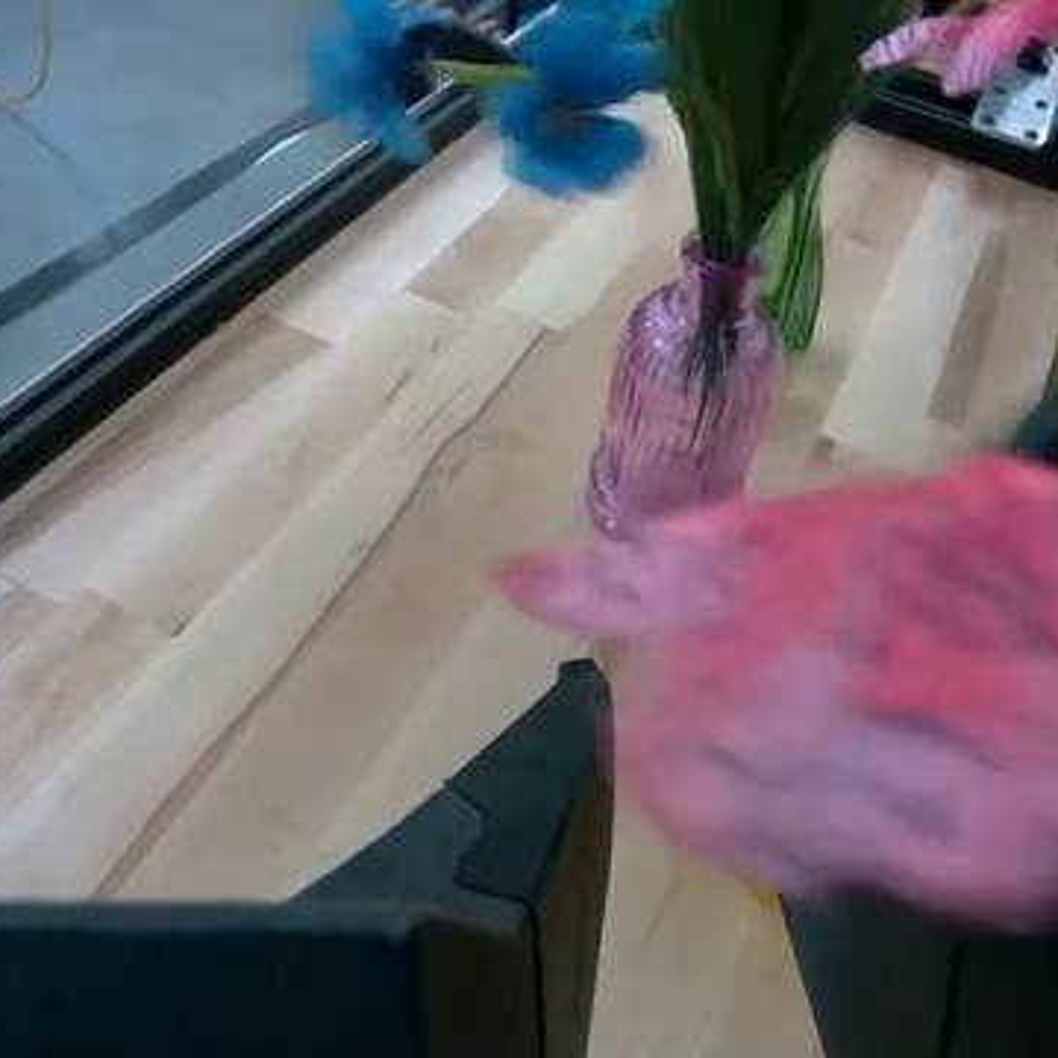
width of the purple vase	58 mm
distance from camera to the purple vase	342 mm
